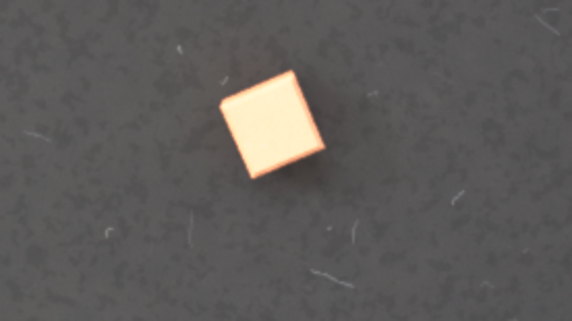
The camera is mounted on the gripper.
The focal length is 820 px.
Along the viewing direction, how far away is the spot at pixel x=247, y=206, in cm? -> 24.5cm.
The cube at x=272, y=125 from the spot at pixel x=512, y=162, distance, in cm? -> 7.6cm.
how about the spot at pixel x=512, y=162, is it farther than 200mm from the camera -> Yes.
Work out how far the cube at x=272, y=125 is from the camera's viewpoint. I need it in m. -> 0.220m.
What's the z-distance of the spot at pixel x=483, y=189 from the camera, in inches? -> 9.7in.
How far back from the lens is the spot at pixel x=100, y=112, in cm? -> 24.0cm.
